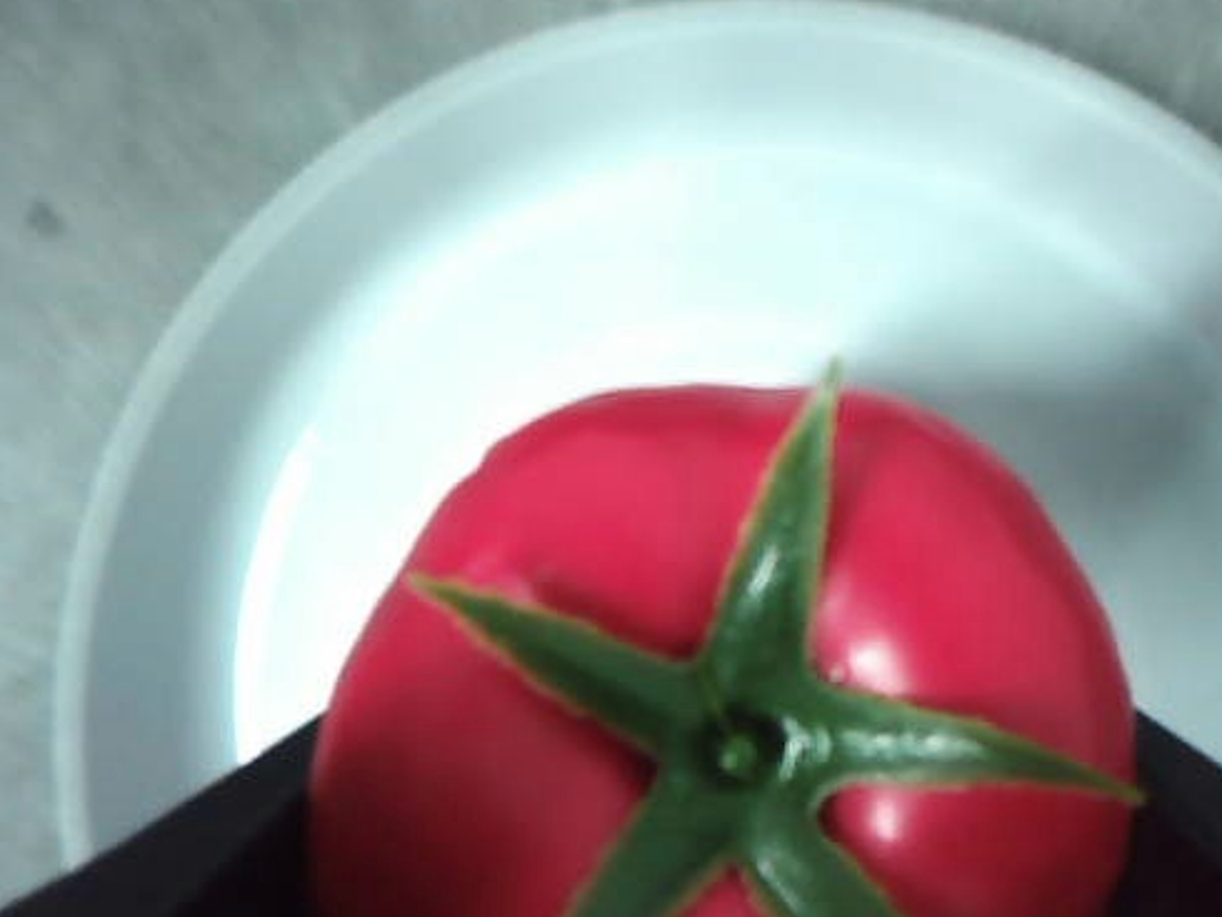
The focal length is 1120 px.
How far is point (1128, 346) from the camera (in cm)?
14.7
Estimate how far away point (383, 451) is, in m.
0.169
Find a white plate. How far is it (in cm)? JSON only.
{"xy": [733, 191], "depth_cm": 16.0}
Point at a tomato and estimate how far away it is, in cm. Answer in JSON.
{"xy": [728, 730], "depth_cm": 9.0}
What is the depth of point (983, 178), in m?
0.150
